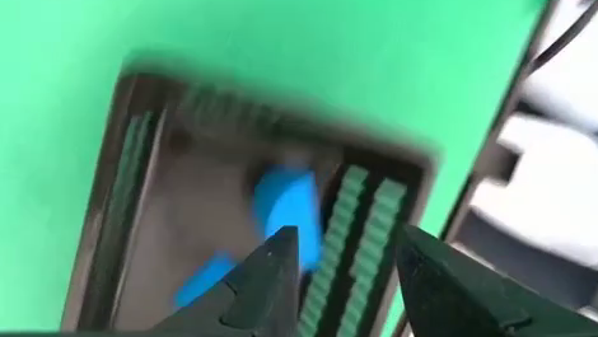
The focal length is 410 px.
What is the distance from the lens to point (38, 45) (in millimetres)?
143

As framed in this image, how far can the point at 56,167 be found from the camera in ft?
0.504

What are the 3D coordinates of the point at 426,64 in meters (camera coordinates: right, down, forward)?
(0.063, -0.051, 0.200)

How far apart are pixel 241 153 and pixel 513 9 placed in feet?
0.524

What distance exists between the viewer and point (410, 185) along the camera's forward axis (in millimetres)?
150

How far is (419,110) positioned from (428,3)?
5.0cm

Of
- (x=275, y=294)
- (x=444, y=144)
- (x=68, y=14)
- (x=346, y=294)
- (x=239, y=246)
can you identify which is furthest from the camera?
(x=444, y=144)

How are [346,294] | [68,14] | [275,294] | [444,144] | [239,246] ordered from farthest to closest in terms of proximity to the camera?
1. [444,144]
2. [239,246]
3. [346,294]
4. [68,14]
5. [275,294]

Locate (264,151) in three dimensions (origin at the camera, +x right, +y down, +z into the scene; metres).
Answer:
(-0.015, -0.007, 0.183)

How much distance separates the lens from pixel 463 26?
0.204 metres

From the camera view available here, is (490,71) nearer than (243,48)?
No

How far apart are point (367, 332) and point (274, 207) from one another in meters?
0.059

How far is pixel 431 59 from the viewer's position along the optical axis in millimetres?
201

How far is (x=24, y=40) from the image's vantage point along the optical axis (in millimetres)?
142

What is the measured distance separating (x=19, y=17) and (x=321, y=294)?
0.498ft

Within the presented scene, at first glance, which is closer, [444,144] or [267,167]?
[267,167]

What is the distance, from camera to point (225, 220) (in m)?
0.188

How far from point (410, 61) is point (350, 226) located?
8.5 cm

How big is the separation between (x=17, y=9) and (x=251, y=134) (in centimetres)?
9.2

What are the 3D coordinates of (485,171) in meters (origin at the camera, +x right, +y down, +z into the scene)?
(0.102, 0.001, 0.221)

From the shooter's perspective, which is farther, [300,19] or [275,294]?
[300,19]

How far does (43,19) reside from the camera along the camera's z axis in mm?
143

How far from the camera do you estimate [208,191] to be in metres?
0.182
